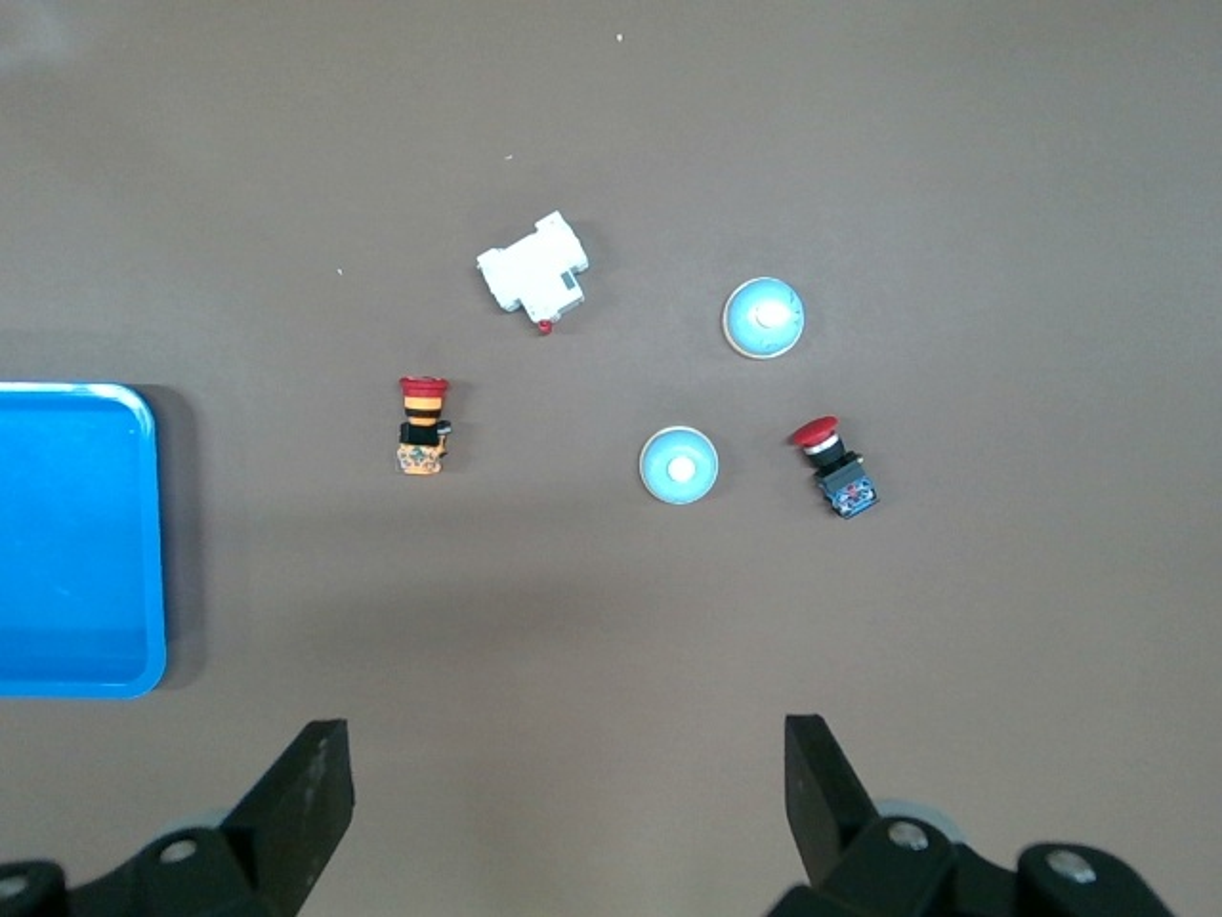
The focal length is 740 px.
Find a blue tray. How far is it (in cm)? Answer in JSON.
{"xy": [83, 610], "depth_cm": 63.5}
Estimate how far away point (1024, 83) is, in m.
0.578
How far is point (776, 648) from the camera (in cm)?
62.8
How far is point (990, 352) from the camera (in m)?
0.599
